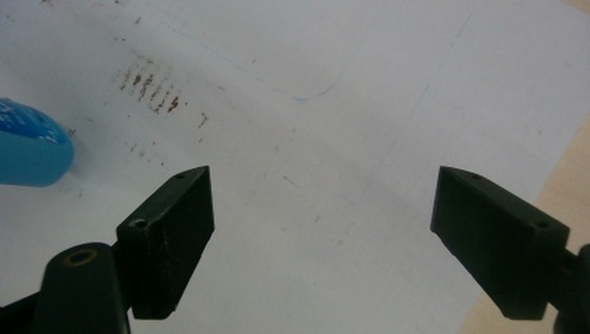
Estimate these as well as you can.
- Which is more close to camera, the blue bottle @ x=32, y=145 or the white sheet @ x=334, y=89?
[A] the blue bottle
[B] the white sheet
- A
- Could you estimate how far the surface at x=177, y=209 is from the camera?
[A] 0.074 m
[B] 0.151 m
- A
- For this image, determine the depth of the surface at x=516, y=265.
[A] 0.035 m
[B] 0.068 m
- B
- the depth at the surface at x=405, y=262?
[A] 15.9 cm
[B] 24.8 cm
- B
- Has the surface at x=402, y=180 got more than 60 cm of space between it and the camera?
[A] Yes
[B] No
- B
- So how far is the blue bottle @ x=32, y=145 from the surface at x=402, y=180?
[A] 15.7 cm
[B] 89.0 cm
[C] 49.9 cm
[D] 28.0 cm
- D
